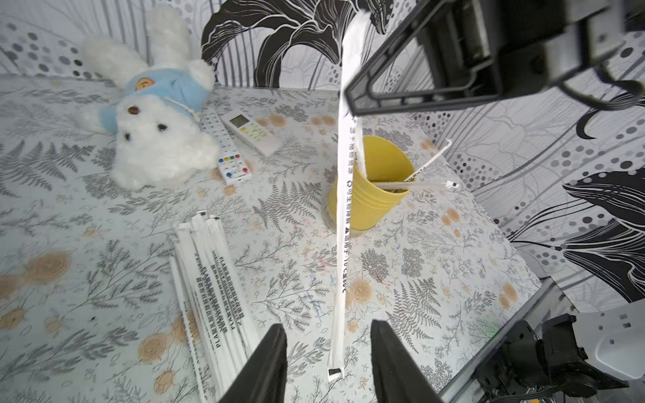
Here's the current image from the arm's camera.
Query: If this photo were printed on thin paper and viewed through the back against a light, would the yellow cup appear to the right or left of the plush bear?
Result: Left
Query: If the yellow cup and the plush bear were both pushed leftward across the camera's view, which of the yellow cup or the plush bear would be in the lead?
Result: The plush bear
